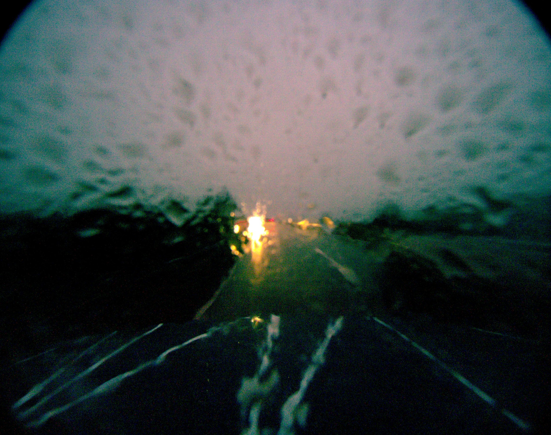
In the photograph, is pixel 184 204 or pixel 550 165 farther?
pixel 184 204

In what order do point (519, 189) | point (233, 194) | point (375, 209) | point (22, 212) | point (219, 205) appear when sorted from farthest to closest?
point (22, 212) > point (233, 194) > point (219, 205) > point (375, 209) > point (519, 189)

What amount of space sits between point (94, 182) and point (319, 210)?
1569 cm

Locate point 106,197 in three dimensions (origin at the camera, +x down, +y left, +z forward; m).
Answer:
(-1.54, 11.67, 13.27)

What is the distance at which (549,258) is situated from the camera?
2.25 m

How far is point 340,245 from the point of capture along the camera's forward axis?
11.0 m

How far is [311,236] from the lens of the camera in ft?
9.78

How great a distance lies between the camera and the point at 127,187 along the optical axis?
13.1 metres

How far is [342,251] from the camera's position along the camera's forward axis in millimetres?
9080

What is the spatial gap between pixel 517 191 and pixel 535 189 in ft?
0.79

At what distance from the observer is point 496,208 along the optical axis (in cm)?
250

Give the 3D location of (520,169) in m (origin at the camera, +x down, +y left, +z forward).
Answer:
(-0.56, -2.71, 2.15)

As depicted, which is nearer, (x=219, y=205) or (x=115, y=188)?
(x=115, y=188)

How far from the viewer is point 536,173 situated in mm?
2060

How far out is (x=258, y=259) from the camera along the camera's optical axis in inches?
311

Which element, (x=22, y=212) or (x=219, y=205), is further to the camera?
(x=22, y=212)

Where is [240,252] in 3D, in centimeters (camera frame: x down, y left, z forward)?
(170, 191, 1013)

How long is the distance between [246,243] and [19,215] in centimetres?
6651

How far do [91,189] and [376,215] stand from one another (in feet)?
85.2

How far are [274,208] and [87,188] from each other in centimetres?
1468

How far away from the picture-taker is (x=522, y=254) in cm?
240

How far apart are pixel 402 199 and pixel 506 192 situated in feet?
3.89

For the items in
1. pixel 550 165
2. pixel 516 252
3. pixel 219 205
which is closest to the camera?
pixel 550 165
